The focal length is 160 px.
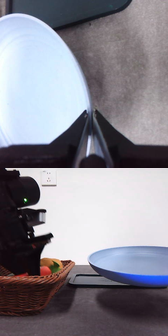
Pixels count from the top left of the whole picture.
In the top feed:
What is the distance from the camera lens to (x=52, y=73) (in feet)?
0.574

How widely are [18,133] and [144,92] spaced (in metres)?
0.174

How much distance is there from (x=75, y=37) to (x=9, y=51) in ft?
0.341

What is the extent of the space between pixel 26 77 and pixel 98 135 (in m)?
0.137

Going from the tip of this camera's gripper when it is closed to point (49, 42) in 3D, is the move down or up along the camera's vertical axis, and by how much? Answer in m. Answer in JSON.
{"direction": "up", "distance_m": 0.072}

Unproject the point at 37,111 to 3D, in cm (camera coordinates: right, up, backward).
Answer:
(-5.7, -3.3, -19.7)

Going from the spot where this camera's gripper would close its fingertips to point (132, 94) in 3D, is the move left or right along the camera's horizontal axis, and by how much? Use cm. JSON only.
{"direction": "right", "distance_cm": 5.8}

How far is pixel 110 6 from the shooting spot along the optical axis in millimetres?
224

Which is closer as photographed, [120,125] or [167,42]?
[167,42]

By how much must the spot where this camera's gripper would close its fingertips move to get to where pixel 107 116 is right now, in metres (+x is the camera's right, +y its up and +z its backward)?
(0.027, -0.017, -0.096)

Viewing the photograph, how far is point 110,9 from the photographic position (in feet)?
0.734

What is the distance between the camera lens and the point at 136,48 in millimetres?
207

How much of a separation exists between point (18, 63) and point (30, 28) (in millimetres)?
52

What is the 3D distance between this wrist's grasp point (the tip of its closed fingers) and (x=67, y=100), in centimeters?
5.3

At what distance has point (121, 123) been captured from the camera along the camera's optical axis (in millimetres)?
209

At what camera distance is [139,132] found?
197 millimetres

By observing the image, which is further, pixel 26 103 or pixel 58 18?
pixel 58 18

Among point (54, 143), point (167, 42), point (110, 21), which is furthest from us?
point (110, 21)

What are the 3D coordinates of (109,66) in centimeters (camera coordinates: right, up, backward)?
(3.6, 2.5, -22.4)

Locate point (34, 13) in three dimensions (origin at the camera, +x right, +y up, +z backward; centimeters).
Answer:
(-9.4, 13.3, -30.5)

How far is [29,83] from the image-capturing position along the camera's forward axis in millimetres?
198

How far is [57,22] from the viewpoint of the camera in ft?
0.893

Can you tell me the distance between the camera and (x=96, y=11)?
23.5 cm

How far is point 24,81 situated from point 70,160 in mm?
158

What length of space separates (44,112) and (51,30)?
95mm

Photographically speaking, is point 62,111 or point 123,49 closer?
point 62,111

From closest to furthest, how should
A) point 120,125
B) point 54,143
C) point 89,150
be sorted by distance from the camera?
point 54,143 → point 89,150 → point 120,125
